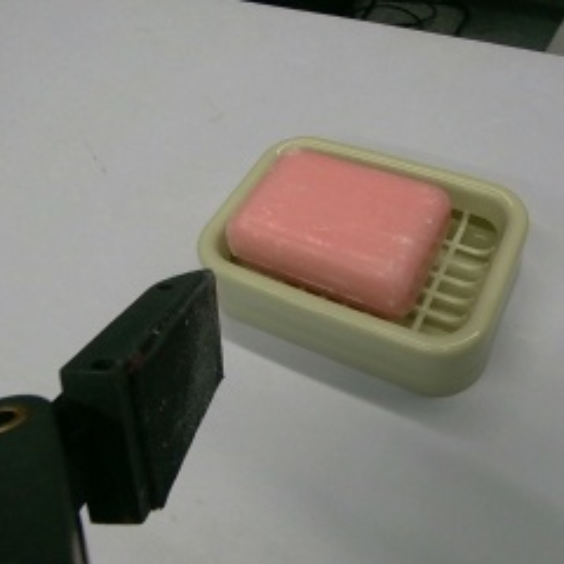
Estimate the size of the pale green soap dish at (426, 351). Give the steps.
Real span ~ 12.2 cm
Edges: (222, 208), (505, 305)
Span in the image = sqrt((505 - 222)**2 + (305 - 208)**2) = 299 px
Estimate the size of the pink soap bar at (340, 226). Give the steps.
Real span ~ 7.6 cm
Edges: (251, 194), (434, 260)
Span in the image = sqrt((434 - 251)**2 + (260 - 194)**2) = 195 px
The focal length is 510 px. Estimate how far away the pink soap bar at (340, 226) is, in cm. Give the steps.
Distance = focal length * real span / span in the image = 510 * 7.6 / 195 = 19.9 cm
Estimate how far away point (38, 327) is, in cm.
23.0
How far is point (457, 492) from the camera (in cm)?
17.6
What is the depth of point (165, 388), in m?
0.076
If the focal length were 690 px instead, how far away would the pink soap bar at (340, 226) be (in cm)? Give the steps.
Distance = focal length * real span / span in the image = 690 * 7.6 / 195 = 26.9 cm
